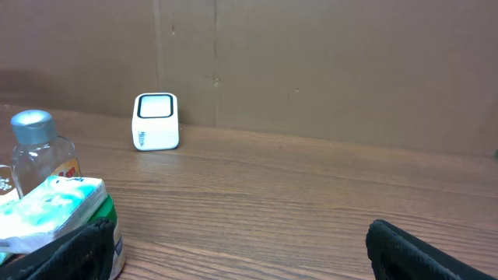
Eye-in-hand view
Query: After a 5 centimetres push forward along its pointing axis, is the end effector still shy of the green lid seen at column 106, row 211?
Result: yes
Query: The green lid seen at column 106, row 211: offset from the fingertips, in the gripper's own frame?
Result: left by 13.7 centimetres, down by 9.3 centimetres, forward by 11.9 centimetres
